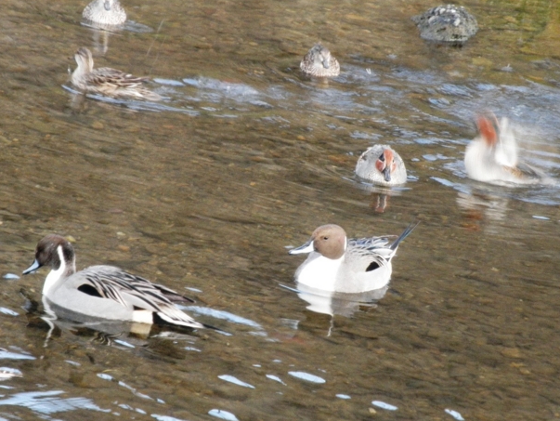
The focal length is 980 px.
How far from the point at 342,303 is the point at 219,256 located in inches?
41.7

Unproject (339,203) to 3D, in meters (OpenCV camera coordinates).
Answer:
(0.60, -0.07, 9.93)

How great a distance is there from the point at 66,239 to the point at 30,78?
512 cm

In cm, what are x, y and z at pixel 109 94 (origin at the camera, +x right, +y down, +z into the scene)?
(-210, -143, 1199)

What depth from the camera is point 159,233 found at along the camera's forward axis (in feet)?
26.8

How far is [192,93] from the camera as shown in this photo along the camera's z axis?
1256 centimetres

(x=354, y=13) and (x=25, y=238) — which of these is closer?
(x=25, y=238)

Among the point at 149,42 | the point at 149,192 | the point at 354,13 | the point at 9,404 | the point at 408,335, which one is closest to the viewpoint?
the point at 9,404

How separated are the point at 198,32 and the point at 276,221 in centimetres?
722

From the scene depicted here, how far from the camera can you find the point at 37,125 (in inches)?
411

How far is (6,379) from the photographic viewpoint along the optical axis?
19.0ft

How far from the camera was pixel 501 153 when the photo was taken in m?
11.2

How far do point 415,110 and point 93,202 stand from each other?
6.20 m

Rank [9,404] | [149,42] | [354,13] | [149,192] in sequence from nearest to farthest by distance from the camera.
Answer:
[9,404]
[149,192]
[149,42]
[354,13]

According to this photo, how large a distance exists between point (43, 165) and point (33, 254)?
2020 millimetres

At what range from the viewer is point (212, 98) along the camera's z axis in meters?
12.4

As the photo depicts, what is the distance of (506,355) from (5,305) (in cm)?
349

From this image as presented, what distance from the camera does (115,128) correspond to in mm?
10977

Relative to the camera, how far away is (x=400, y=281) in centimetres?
811

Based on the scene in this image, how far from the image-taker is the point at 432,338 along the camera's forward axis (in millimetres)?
6979

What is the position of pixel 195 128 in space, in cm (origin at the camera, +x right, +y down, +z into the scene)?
(-97, -94, 1128)

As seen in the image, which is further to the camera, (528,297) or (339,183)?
(339,183)

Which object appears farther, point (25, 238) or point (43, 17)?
point (43, 17)
